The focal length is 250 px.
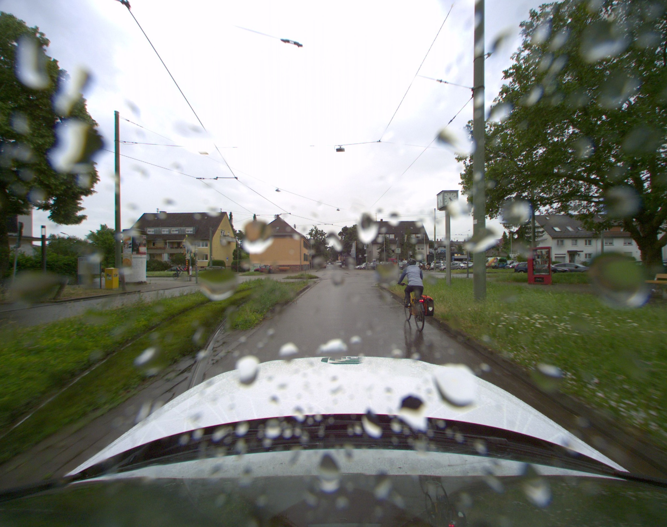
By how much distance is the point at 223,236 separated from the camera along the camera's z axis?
56369 mm

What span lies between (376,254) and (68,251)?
2321 inches

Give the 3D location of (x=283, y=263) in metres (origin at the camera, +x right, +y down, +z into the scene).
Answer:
(-10.53, 0.27, 48.27)

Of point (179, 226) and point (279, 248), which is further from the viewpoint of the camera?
point (179, 226)

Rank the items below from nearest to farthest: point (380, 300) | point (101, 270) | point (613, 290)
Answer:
point (380, 300) < point (613, 290) < point (101, 270)

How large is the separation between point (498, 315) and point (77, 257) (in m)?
26.3

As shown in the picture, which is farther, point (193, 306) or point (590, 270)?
point (590, 270)

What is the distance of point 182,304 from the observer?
8643 millimetres

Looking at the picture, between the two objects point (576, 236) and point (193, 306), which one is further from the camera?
point (576, 236)

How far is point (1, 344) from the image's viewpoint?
12.4 ft

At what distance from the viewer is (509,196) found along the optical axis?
17574 millimetres

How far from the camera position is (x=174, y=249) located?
51318mm

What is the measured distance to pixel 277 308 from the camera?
808 cm

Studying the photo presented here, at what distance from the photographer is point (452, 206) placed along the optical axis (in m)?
12.0

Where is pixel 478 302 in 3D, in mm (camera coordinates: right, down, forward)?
(3685, 1058, 6543)

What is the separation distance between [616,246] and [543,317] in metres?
71.4

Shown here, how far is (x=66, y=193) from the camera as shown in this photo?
1190cm

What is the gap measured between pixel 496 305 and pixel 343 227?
2715 inches

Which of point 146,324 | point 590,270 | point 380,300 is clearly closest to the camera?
point 146,324

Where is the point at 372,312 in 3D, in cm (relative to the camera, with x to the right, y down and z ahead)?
(109, 156, 789)

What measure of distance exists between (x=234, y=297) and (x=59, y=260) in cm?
1625

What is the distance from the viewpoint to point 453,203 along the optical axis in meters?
12.0

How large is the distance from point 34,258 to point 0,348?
19658 millimetres
